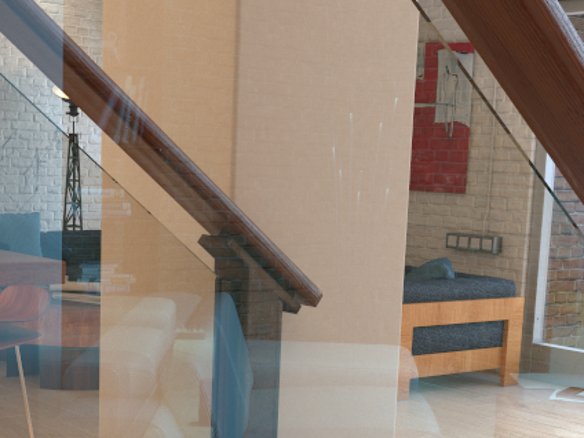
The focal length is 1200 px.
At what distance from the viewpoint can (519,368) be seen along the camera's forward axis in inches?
48.2

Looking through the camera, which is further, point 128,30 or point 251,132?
point 251,132

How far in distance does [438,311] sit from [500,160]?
0.54 feet

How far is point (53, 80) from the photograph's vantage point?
2.85ft

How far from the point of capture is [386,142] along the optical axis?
1.08 meters

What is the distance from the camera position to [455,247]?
1.15 m

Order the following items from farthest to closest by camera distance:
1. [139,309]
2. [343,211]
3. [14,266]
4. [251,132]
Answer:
[343,211] > [251,132] > [139,309] > [14,266]

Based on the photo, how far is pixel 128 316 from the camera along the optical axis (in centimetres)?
92

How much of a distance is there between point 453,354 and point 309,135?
28 centimetres

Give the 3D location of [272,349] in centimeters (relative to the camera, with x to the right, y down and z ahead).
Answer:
(-2, 11, 101)

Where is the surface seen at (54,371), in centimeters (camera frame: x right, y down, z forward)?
(-17, 11, 88)

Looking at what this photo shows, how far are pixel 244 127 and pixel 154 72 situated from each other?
9 cm

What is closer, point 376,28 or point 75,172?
point 75,172

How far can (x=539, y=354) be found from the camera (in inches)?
49.0

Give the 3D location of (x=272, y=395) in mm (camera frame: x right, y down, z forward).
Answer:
(-17, 150, 1013)

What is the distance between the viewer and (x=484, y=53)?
1.23 meters

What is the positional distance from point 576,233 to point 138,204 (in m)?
0.54

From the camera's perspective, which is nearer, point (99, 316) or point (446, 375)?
point (99, 316)

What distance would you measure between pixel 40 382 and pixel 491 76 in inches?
274

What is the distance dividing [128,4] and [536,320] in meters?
0.56

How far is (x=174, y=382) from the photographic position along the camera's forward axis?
95 cm

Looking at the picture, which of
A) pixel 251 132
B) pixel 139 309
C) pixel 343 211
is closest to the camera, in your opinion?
pixel 139 309

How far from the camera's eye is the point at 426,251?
44.2 inches
